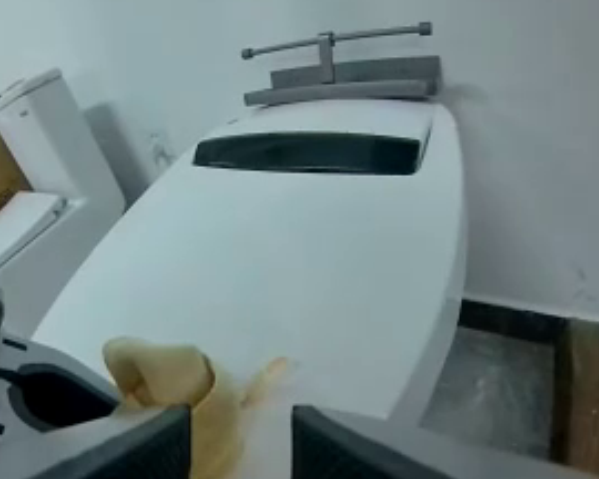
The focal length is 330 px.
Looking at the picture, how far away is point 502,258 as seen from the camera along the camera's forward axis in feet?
1.972

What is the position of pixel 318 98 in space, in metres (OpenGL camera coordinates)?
(0.032, 0.207, -0.478)

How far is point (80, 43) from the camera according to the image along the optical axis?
29.10 inches

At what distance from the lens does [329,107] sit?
17.72 inches

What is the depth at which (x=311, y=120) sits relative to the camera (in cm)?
42.0

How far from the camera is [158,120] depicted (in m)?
0.795

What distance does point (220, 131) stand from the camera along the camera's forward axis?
47.5cm

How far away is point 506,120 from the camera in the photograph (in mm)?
472

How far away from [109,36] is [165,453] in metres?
0.949

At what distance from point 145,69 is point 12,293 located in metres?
0.683

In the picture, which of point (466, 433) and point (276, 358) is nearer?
point (276, 358)

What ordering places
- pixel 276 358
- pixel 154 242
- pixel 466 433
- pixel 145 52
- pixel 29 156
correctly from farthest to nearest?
pixel 29 156 → pixel 145 52 → pixel 466 433 → pixel 154 242 → pixel 276 358

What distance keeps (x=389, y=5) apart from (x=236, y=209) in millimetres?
390

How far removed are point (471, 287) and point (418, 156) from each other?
0.450m

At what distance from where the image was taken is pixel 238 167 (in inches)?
16.51

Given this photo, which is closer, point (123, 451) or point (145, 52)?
point (123, 451)

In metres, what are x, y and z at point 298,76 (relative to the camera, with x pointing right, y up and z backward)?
(0.005, 0.291, -0.568)

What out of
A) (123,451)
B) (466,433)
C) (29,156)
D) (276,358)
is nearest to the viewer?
(123,451)

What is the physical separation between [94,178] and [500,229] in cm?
97.4

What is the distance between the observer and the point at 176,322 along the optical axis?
10.63 inches

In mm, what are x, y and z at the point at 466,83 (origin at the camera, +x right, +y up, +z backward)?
(257, 231, -467)

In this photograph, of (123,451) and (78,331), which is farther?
(78,331)

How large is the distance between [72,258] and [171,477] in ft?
3.031
